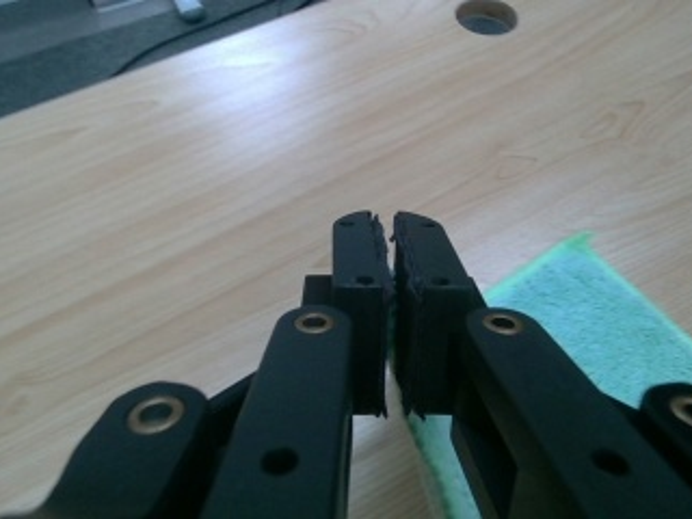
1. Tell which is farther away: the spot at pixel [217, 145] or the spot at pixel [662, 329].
the spot at pixel [217, 145]
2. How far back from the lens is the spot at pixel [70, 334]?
The depth is 23.7 cm.
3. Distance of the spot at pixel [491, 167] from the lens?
Approximately 28.9 cm.
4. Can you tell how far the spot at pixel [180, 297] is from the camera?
That's 24.7 cm.
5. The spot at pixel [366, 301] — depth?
Its depth is about 8.7 cm.
